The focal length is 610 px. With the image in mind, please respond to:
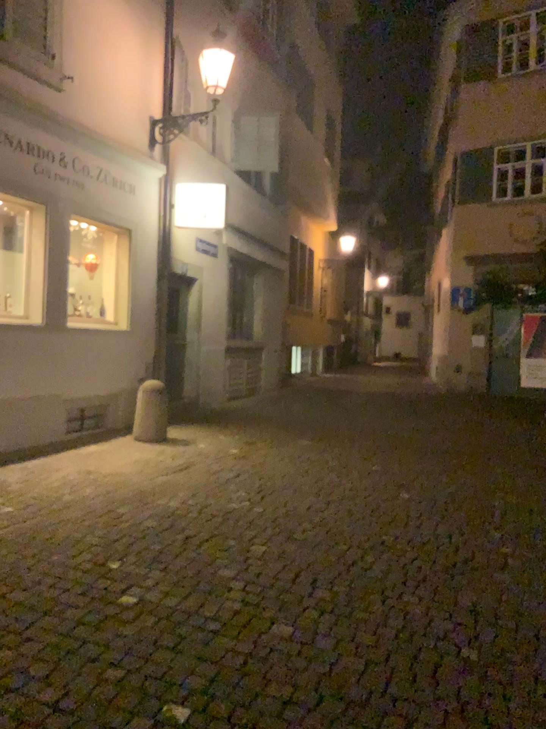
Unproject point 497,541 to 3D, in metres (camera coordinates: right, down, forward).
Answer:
(1.63, 1.33, 4.41)

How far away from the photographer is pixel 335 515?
15.5 ft

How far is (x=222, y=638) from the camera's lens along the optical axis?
9.36 feet

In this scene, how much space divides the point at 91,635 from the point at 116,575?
0.62 meters

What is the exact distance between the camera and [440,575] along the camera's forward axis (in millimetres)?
3736

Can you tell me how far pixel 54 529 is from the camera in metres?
4.00

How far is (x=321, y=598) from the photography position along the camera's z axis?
3318 mm

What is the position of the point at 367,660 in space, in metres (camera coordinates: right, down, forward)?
(0.43, 1.37, 2.75)

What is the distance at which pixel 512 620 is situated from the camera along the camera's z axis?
3271 mm

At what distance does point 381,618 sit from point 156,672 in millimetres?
1195

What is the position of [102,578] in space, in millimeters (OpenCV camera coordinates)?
(-934, 1220, 3369)

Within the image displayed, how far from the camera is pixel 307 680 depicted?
2.57 m

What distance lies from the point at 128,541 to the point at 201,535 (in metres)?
0.49

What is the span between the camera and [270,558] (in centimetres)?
382

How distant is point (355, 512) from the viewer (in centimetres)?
482
